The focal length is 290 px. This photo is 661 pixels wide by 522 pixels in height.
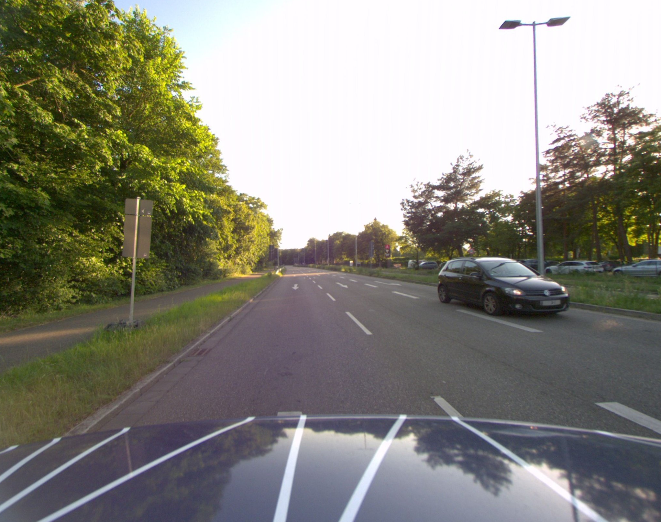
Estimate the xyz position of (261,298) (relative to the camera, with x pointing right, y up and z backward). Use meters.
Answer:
(-3.54, -1.91, -14.55)

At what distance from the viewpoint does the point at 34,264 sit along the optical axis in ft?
25.6

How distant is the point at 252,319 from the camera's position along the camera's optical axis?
9.02 metres

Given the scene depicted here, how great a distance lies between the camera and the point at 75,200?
970 centimetres

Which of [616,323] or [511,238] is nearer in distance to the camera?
[616,323]

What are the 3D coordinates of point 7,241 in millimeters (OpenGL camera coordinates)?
(-8872, 549, -7289)

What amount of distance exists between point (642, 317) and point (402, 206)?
3406 centimetres

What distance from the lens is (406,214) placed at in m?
41.7

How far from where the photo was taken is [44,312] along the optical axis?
835 centimetres

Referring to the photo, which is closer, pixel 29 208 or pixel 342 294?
pixel 29 208

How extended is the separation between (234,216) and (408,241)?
101 ft

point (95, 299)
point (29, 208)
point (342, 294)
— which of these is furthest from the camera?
point (342, 294)

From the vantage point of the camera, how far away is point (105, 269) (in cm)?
1108

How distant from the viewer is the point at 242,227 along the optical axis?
3613 centimetres

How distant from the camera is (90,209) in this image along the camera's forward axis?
33.3ft

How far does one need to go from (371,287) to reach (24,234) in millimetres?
16339

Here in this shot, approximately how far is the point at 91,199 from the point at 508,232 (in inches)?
2244

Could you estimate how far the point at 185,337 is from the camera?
18.8 ft

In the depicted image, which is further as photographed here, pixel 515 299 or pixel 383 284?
pixel 383 284

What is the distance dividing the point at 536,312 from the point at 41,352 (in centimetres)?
1086

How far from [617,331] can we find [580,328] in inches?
23.3

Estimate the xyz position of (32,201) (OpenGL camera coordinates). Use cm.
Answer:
(-817, 164, -737)

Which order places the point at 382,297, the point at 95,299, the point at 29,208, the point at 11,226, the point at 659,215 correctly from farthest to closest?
the point at 659,215 → the point at 382,297 → the point at 95,299 → the point at 11,226 → the point at 29,208
